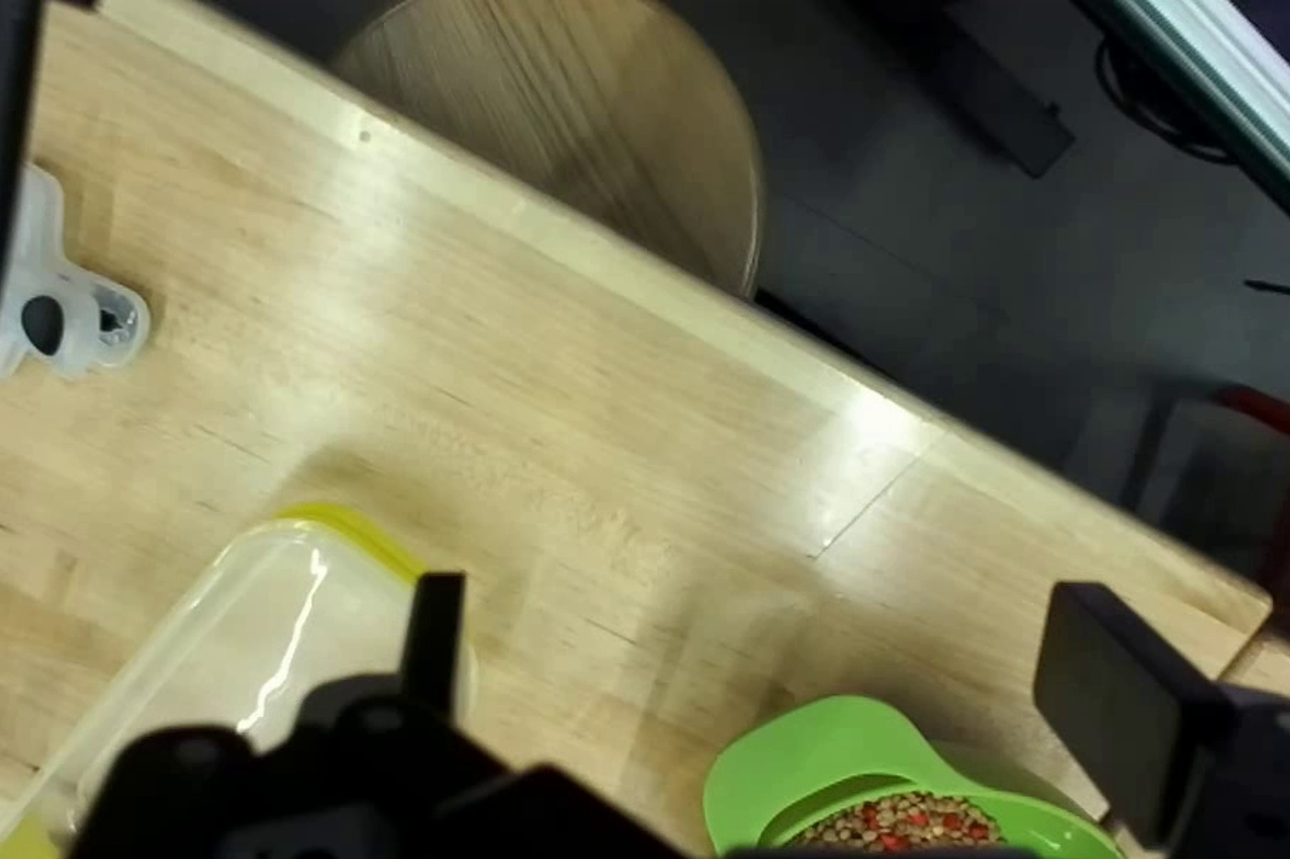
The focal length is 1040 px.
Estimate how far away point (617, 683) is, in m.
0.469
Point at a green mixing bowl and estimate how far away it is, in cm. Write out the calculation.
Position in the image: (842, 755)
Edge pixels: (712, 769), (1065, 797)
Size in the image = sqrt((1065 - 712)^2 + (797 - 769)^2) = 354 px
Real size ≈ 14.0 cm
Depth = focal length * real size / size in the image = 1040 * 14.0 / 354 = 41.1 cm
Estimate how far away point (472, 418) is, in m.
0.430
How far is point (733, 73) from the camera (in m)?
1.336
